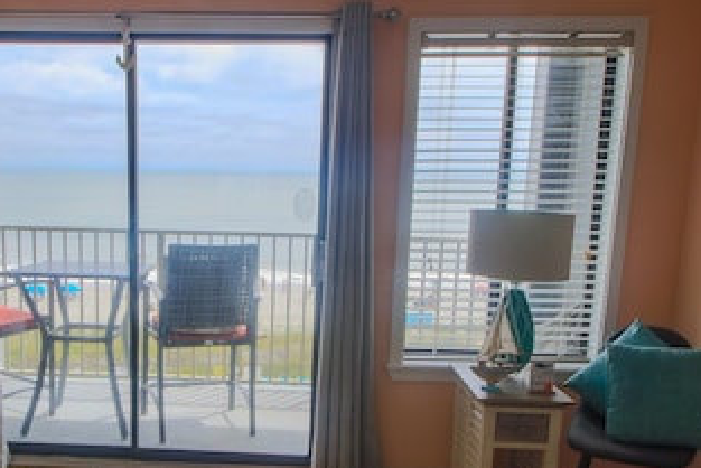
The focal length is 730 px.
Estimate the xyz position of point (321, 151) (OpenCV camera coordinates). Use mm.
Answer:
(-150, -375, 3468)

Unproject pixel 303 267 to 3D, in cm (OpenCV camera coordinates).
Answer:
(-33, 24, 500)

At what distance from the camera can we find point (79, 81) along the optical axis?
3.76 meters

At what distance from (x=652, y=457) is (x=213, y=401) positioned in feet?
9.01

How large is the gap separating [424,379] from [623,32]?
176 centimetres

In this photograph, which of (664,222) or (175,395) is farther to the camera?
(175,395)

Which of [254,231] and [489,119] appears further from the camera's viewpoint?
[254,231]

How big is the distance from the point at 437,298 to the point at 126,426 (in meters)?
1.88

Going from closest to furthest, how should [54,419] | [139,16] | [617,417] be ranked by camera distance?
1. [617,417]
2. [139,16]
3. [54,419]

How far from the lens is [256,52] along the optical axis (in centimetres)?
370

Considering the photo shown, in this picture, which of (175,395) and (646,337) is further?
(175,395)

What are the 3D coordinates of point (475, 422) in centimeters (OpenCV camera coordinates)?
(52, 80, 312)

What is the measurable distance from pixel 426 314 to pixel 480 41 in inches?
49.4

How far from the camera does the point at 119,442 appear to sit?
3.83 meters

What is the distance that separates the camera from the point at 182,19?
3353mm

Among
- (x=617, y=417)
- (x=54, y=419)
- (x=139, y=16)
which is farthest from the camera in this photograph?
(x=54, y=419)

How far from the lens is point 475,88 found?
11.5 feet

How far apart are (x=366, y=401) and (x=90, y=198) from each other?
2.28m

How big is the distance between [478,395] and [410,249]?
0.84 m

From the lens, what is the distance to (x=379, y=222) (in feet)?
11.4

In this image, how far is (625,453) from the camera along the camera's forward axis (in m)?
2.77

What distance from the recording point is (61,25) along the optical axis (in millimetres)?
3320

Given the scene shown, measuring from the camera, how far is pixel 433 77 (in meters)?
3.49
